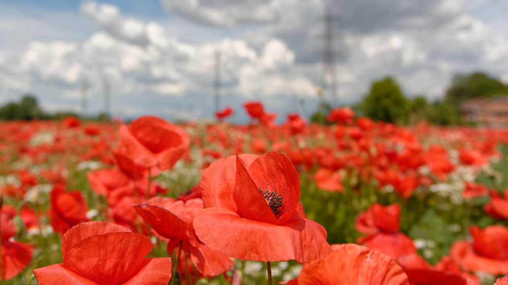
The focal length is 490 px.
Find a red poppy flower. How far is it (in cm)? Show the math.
Pixel: (105, 273)
Endpoints: (34, 273), (170, 271)
Span in the image = sqrt((170 - 34)**2 + (273 - 271)**2) = 136 px
Actual span ~ 7.2 cm
Depth = focal length * actual span / span in the image = 490 * 7.2 / 136 = 25.9 cm
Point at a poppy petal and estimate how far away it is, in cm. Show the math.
Pixel: (261, 237)
Endpoints: (194, 226), (329, 247)
Span in the image = sqrt((329 - 194)**2 + (247 - 226)**2) = 137 px
Actual span ~ 7.1 cm
Depth = focal length * actual span / span in the image = 490 * 7.1 / 137 = 25.4 cm
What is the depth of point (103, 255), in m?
0.260
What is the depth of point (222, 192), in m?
0.262
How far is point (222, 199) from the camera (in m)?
0.262
